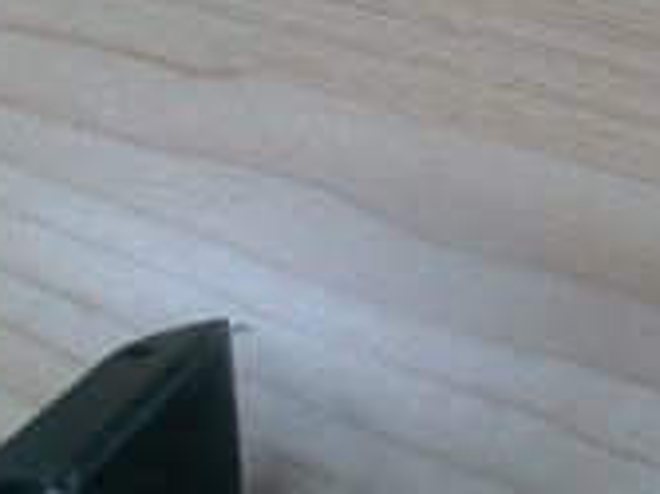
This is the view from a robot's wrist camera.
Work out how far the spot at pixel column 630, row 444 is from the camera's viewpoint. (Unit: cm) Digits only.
9.9
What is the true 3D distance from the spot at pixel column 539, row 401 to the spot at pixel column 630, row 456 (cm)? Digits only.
1.3
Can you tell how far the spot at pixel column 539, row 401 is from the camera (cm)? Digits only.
10.4
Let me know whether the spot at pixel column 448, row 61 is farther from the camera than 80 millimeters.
yes
